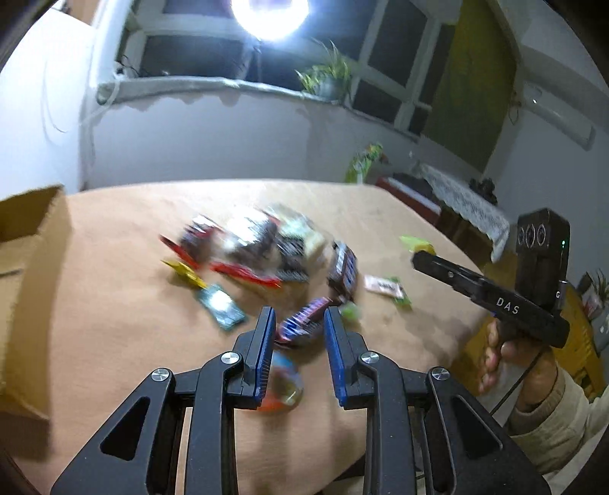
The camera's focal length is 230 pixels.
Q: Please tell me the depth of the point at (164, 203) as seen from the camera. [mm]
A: Roughly 313 mm from the viewpoint.
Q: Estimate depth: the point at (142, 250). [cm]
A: It's 23.1 cm away.
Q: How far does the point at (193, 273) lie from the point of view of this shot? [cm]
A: Depth: 21.8 cm.
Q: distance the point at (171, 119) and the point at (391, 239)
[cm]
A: Somewhere around 72.3 cm.
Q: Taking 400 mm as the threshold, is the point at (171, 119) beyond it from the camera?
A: Yes.
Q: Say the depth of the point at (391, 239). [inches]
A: Roughly 16.0 in.
